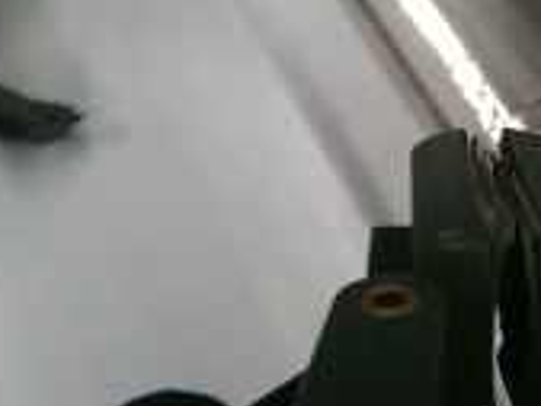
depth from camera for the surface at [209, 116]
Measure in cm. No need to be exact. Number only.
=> 28
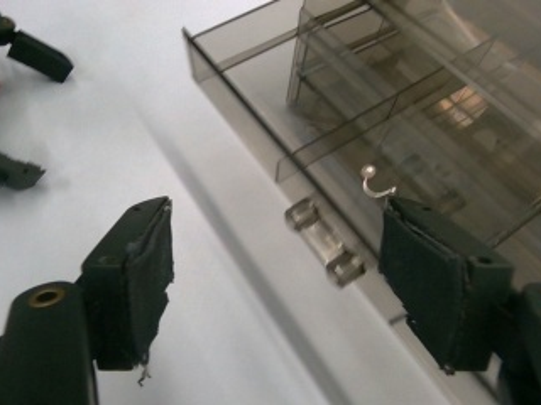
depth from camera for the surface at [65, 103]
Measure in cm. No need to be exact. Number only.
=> 27
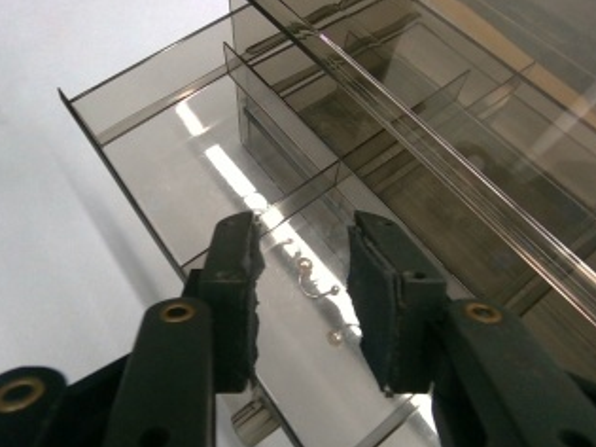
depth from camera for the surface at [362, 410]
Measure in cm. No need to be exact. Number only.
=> 19
